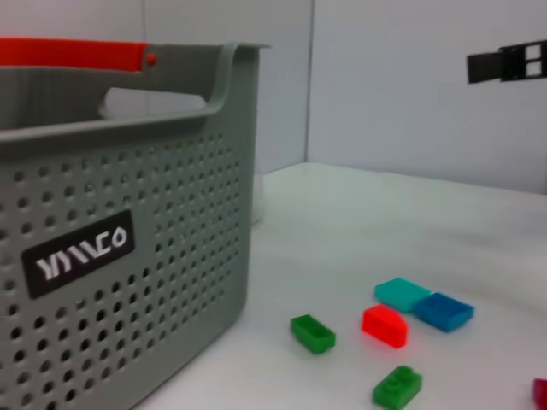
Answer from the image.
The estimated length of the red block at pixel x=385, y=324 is 31 millimeters.
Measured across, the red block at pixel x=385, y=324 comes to 22 millimeters.
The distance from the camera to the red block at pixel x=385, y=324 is 354 millimeters.
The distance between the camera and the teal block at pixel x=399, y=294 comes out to 403 millimeters.
